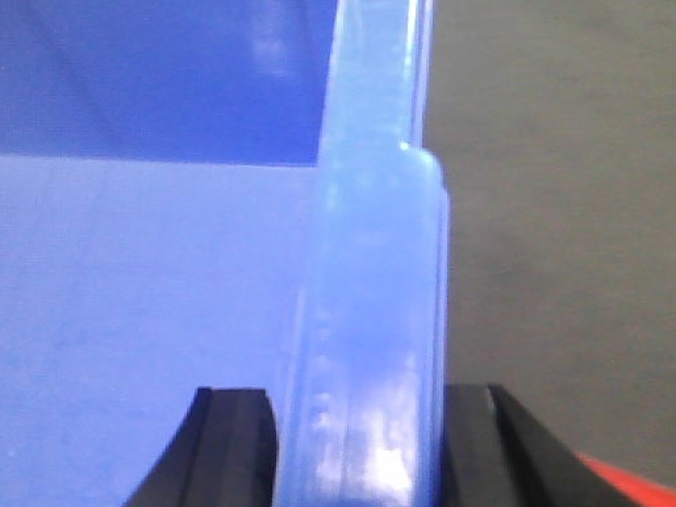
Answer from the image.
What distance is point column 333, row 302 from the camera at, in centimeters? It's about 9.8 cm away.
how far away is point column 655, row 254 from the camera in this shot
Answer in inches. The depth is 21.3 in.
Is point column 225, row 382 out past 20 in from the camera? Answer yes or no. No
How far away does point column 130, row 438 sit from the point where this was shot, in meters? It's about 0.268 m away.
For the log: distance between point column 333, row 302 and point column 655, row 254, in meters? They're about 0.516 m apart.
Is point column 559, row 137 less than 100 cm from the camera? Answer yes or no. Yes
